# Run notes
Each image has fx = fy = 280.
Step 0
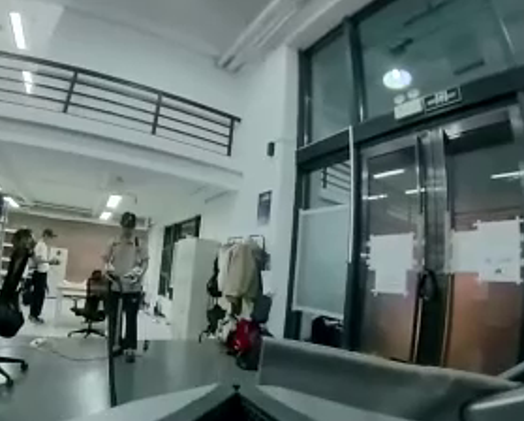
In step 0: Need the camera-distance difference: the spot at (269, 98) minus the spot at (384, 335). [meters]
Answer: 1.89 metres
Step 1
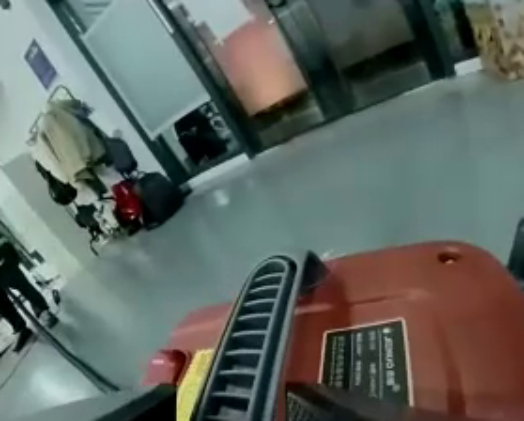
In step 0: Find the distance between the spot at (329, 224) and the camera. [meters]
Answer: 3.40 metres
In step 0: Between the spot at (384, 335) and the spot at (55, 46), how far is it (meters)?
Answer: 5.84 metres
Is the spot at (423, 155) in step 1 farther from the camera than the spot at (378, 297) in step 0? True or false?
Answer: false
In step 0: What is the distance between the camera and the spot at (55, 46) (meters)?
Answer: 3.46 metres
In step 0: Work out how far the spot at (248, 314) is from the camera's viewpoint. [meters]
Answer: 3.61 metres
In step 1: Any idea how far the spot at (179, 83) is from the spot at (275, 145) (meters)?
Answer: 1.06 metres
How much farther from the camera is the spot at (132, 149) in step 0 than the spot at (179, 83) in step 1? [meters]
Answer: 1.23 metres
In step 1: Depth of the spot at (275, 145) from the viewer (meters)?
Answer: 2.60 metres
